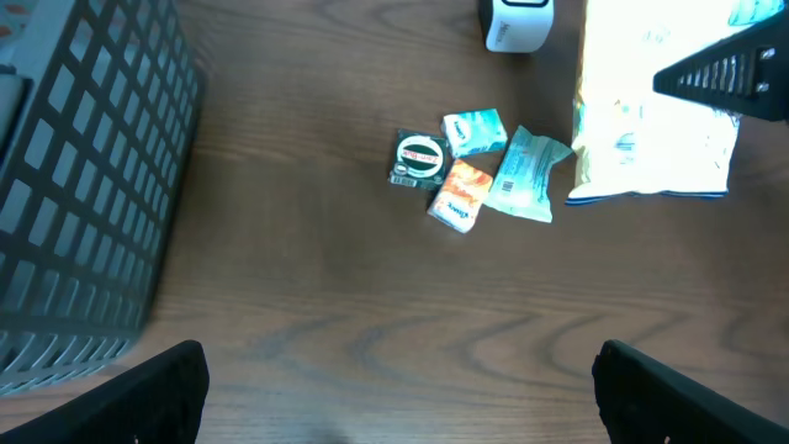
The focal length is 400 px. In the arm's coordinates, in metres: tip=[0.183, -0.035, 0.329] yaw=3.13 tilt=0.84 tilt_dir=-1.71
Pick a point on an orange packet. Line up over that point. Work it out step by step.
Orange packet: at (464, 191)
Going straight down, the gripper lands at: (346, 374)
Gap right in the image ~ 0.123 m
Gap up in the image ~ 0.200 m
Image right, in the arm's axes = (cos(yaw), sin(yaw)) = (cos(3.13), sin(3.13)) = (-1.000, 0.012)
Image up, in the arm's axes = (-sin(yaw), cos(yaw)) = (-0.012, -1.000)
Move = gap right * image right + gap up * image up = 0.123 * (-1.000, 0.012) + 0.200 * (-0.012, -1.000) = (-0.125, -0.199) m
New position = tip + move = (0.183, -0.035) + (-0.125, -0.199) = (0.058, -0.234) m
Length of the move = sqrt((-0.125)**2 + (-0.199)**2) = 0.235 m
Already lined up (within 0.02 m)? 0.235 >= 0.02, so no
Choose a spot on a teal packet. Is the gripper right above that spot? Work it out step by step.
Teal packet: at (519, 190)
Going straight down, the gripper lands at: (346, 374)
Gap right in the image ~ 0.191 m
Gap up in the image ~ 0.206 m
Image right, in the arm's axes = (cos(yaw), sin(yaw)) = (cos(3.13), sin(3.13)) = (-1.000, 0.012)
Image up, in the arm's axes = (-sin(yaw), cos(yaw)) = (-0.012, -1.000)
Move = gap right * image right + gap up * image up = 0.191 * (-1.000, 0.012) + 0.206 * (-0.012, -1.000) = (-0.193, -0.204) m
New position = tip + move = (0.183, -0.035) + (-0.193, -0.204) = (-0.010, -0.239) m
Length of the move = sqrt((-0.193)**2 + (-0.204)**2) = 0.281 m
Lined up (within 0.02 m)? 0.281 >= 0.02, so no
